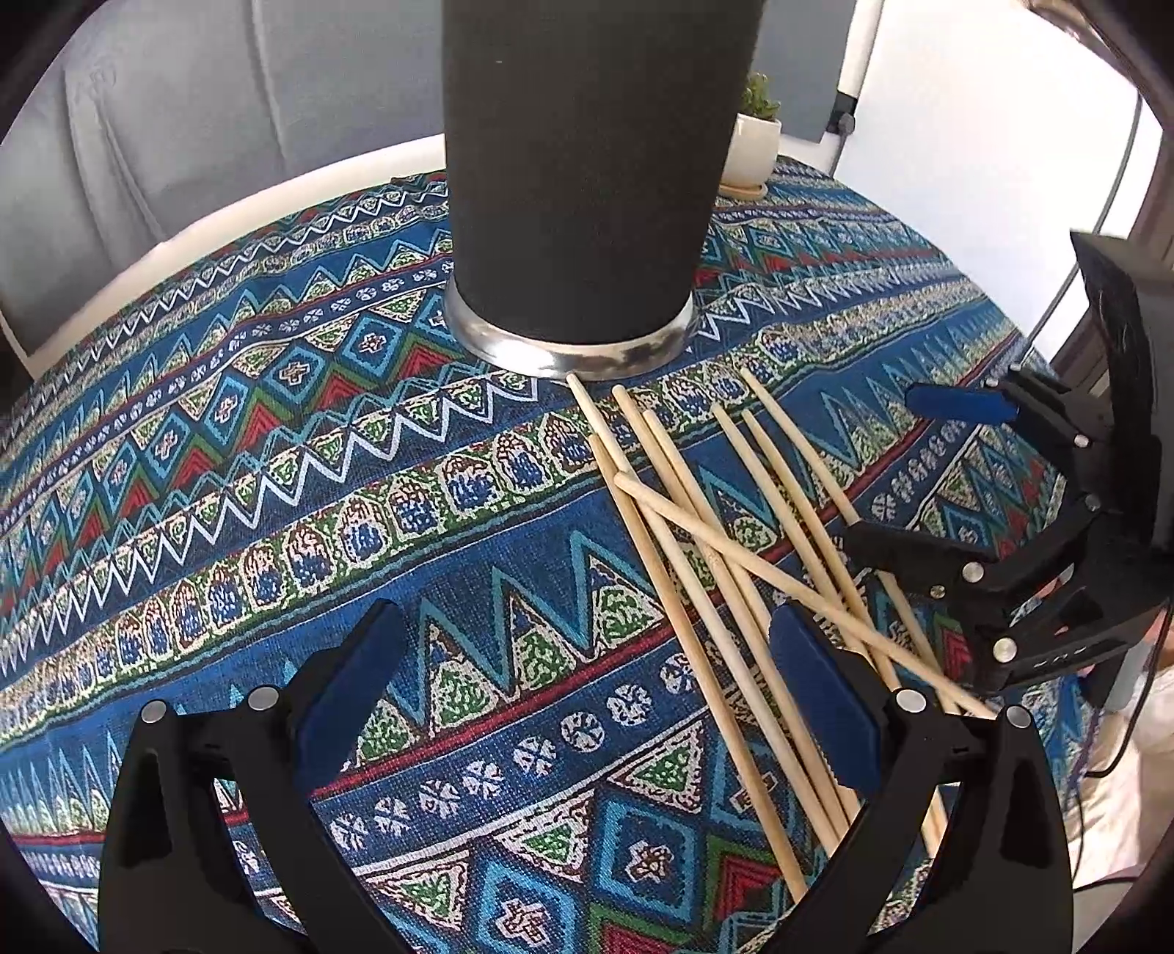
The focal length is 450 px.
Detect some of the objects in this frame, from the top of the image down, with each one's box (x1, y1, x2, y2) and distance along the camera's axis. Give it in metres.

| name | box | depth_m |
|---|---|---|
| black cylindrical container | [443, 0, 764, 378] | 0.099 |
| white plant pot | [721, 114, 781, 190] | 0.264 |
| wooden stick | [743, 369, 957, 713] | 0.144 |
| wooden stick | [613, 387, 849, 843] | 0.126 |

